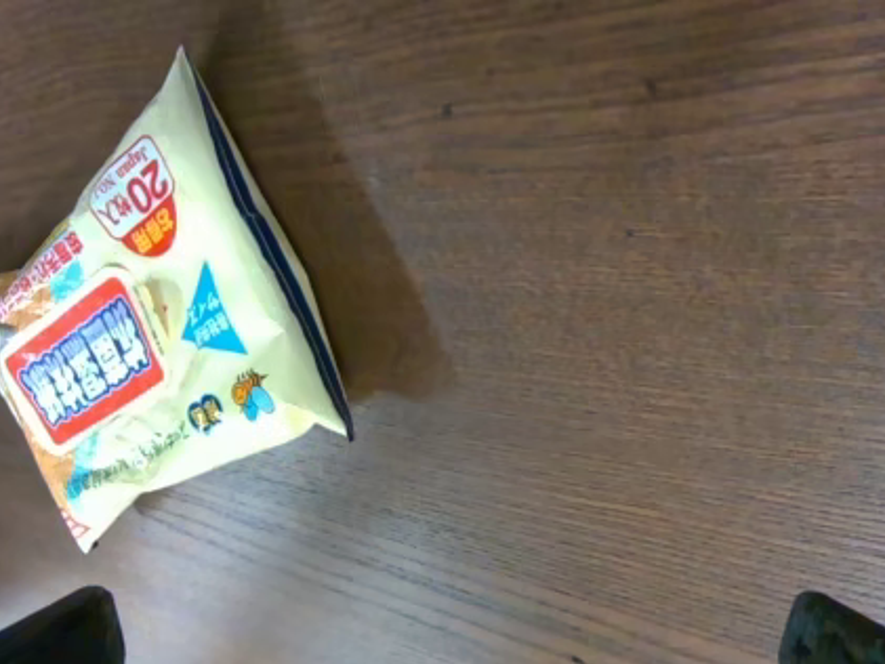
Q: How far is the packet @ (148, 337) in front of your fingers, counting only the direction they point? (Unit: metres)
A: ~0.157 metres
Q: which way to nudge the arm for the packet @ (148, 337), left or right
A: left
